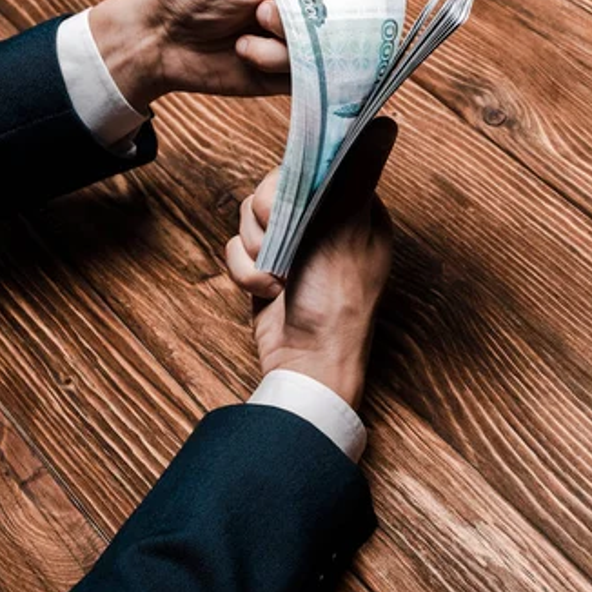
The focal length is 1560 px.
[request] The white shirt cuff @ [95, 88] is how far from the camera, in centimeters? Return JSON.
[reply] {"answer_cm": 78.3}
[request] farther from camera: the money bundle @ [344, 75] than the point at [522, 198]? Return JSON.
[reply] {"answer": false}
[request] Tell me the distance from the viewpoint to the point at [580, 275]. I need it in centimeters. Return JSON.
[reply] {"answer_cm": 84.5}
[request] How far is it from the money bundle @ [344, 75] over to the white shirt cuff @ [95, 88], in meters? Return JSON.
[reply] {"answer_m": 0.153}
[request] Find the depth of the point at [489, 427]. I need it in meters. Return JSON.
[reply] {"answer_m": 0.799}
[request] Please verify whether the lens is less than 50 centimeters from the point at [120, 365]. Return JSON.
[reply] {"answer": false}
